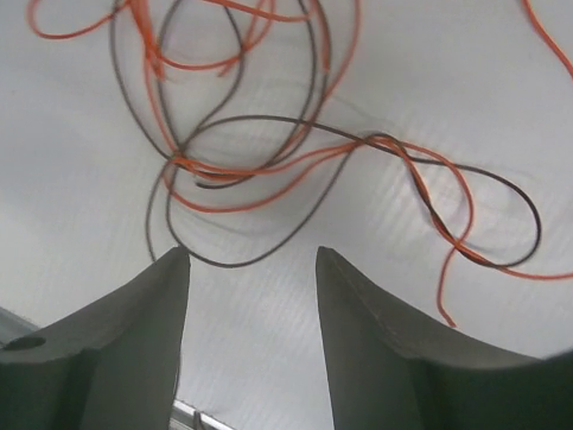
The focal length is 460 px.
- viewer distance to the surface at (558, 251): 22.0 cm.
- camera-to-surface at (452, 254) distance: 22.5 cm.
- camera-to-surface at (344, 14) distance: 21.3 cm.
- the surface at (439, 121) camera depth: 21.7 cm.
